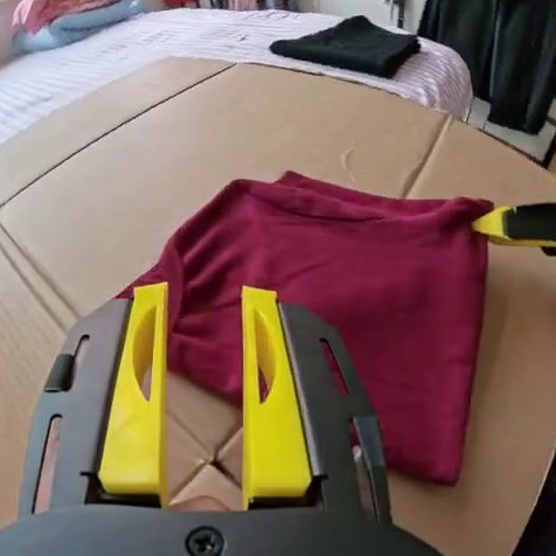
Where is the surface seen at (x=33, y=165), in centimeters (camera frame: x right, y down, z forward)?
(-47.0, -23.4, 50.9)

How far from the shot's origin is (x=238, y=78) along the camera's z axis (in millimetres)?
711

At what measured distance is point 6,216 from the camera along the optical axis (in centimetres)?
41.4

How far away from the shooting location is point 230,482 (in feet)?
0.725

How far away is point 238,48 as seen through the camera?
92.8cm

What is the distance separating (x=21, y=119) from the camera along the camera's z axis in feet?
2.355

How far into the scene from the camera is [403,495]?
222 mm

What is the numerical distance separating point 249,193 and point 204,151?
17.1cm

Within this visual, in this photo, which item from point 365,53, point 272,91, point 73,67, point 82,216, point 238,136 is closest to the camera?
point 82,216

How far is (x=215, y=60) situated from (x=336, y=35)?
0.404m

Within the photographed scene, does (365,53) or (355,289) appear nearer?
(355,289)

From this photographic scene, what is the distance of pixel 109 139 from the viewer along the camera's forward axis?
1.796ft

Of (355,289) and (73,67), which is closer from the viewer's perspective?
(355,289)

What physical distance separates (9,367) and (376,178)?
0.522 meters

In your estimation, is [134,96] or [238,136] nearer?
[238,136]

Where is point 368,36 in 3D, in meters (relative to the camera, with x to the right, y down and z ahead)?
(0.328, -0.751, 0.891)

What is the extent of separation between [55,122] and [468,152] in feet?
2.928

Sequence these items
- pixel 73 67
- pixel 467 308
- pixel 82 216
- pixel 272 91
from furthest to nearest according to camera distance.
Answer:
pixel 73 67, pixel 272 91, pixel 82 216, pixel 467 308

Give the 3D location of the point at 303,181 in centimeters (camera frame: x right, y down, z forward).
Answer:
(3.4, -11.9, 40.5)

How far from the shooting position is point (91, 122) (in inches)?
23.94

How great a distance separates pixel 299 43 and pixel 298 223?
794 millimetres

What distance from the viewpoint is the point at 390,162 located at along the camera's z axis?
0.486m

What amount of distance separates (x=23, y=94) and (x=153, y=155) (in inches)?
37.69
